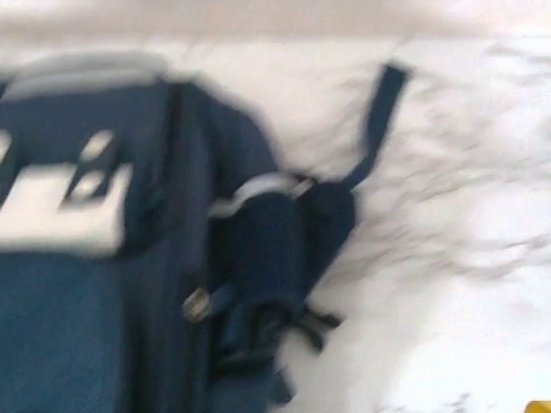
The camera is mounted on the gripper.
The side strap at x=372, y=124 lies at a distance from the spot at x=325, y=170 of about 6.5 centimetres.
Between the side strap at x=372, y=124 and the bag at x=2, y=299, the one lying at greater depth is the side strap.
In this photo, of the spot at x=39, y=135 and the spot at x=245, y=67, the more distant one is the spot at x=245, y=67.
From the camera's viewpoint, the farther of the spot at x=62, y=14 and the spot at x=204, y=180 is the spot at x=62, y=14.
